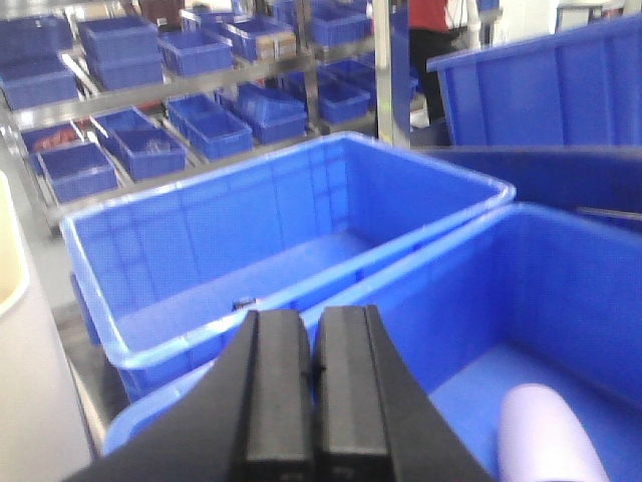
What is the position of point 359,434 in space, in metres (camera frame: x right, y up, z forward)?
(0.007, -0.033, 0.076)

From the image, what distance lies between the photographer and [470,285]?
0.47 meters

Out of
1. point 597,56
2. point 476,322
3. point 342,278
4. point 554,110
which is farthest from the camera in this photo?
point 554,110

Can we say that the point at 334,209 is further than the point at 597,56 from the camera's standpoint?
Yes

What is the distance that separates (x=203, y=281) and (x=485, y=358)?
383 mm

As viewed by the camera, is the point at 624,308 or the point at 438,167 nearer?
the point at 624,308

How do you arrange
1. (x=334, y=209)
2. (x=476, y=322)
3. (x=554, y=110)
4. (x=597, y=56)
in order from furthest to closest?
(x=334, y=209) > (x=554, y=110) > (x=597, y=56) > (x=476, y=322)

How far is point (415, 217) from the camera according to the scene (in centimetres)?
66.0

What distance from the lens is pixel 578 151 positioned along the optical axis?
0.55 meters

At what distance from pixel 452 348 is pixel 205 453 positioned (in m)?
0.46

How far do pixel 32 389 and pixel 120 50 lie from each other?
8.789 feet

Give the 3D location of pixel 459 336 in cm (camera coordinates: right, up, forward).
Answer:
(14.5, -11.6, 48.9)

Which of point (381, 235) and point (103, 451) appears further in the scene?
point (381, 235)

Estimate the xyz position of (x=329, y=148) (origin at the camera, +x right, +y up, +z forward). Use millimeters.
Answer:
(26, 107, 739)

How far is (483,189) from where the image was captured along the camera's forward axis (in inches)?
21.67

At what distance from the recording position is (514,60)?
2.293ft

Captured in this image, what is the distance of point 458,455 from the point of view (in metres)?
0.07

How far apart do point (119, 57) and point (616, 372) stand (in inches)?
109.14

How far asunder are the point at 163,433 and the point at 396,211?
0.64 metres

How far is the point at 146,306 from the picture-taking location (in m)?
0.66

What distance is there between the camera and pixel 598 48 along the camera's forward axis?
596 millimetres

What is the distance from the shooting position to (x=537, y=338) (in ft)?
1.70

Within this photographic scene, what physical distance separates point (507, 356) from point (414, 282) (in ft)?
0.60
